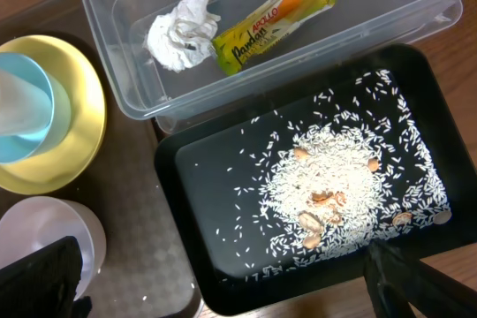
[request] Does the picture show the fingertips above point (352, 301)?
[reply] yes
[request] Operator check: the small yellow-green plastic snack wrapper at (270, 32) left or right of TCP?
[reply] right
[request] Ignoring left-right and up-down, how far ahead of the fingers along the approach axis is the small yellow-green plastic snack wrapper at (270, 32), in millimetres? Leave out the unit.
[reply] 243
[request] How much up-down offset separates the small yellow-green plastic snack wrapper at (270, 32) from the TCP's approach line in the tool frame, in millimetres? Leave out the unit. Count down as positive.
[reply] -67
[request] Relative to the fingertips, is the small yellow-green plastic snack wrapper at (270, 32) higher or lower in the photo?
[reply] higher
